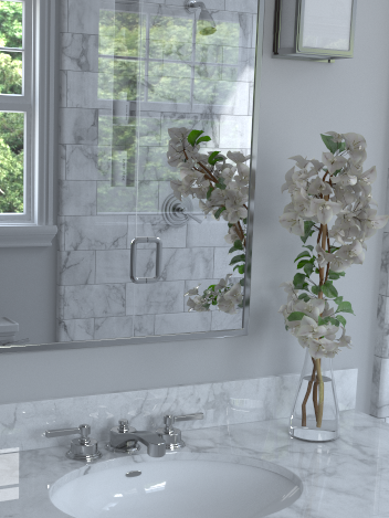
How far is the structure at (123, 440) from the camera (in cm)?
216.0
